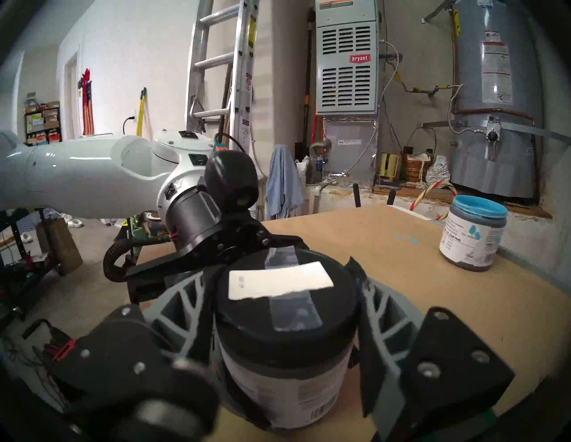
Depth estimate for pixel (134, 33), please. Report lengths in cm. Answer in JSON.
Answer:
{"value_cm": 171}
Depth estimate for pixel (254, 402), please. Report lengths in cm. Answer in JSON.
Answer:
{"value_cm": 10}
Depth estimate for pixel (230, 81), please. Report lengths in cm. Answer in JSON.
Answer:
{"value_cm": 138}
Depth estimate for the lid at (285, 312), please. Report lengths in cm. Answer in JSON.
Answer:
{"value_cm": 8}
